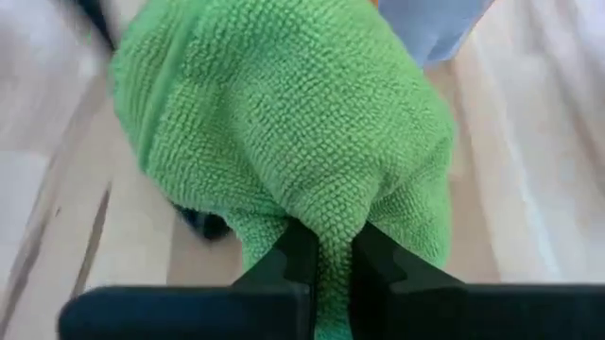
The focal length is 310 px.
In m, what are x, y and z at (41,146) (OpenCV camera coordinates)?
(-0.172, -0.015, 0.200)

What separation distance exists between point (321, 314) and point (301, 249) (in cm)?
2.4

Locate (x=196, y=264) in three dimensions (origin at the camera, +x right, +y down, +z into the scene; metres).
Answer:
(-0.065, 0.057, 0.185)

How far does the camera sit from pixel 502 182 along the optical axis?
0.749ft

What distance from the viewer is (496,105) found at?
0.830 feet

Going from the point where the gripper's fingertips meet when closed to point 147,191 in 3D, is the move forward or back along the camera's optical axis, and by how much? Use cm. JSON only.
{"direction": "forward", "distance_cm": 8.9}

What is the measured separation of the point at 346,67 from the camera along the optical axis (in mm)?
82

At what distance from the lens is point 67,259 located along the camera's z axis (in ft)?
0.585

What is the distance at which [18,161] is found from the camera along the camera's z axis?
19.5 cm

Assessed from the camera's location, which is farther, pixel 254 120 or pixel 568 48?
pixel 568 48

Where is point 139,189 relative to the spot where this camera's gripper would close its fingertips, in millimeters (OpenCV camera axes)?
(-116, -6, 89)

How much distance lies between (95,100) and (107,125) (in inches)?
0.89

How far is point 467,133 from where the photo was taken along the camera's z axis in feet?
0.790

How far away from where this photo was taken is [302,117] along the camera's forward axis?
0.267ft

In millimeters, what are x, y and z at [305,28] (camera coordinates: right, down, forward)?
(1, -37, 80)

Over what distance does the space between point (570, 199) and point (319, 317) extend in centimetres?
24.7

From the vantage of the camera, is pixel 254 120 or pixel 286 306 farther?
pixel 254 120

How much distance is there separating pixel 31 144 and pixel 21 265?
78 millimetres

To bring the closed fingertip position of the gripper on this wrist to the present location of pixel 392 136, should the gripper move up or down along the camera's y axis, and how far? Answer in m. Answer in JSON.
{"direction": "up", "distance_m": 0.028}

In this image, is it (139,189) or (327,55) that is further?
(139,189)

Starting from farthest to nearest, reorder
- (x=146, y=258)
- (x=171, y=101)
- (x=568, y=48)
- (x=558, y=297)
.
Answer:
1. (x=568, y=48)
2. (x=146, y=258)
3. (x=171, y=101)
4. (x=558, y=297)

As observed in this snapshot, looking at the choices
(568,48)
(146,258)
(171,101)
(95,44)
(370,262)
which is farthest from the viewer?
(568,48)

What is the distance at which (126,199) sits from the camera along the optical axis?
195 millimetres

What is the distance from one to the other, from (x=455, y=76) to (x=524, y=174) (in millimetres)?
96

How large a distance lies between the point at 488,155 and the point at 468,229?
2.51 inches

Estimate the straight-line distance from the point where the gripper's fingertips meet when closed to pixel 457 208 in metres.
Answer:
0.147

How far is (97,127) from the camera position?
0.209 m
